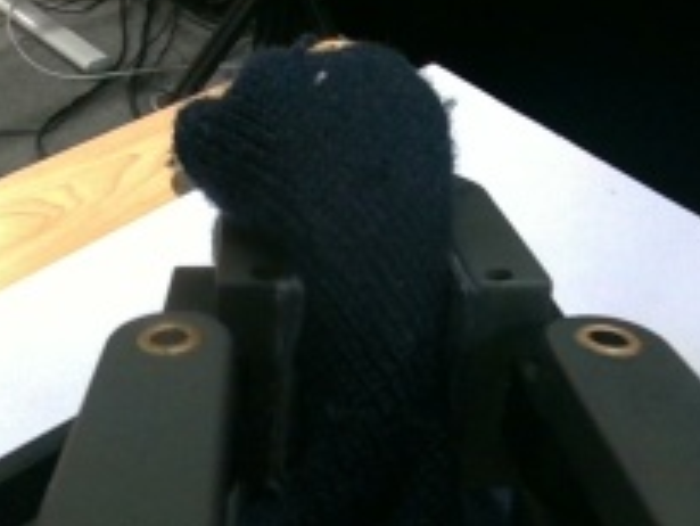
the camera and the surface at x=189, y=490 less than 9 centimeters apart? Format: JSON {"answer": true}
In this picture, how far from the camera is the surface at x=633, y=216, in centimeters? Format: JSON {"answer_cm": 55.0}
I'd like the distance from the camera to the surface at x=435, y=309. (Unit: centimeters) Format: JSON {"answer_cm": 9.5}
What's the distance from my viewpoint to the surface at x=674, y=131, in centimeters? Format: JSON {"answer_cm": 118.5}
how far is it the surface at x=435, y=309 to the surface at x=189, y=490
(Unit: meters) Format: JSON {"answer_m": 0.045}
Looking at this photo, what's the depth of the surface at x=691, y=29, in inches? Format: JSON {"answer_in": 44.0}
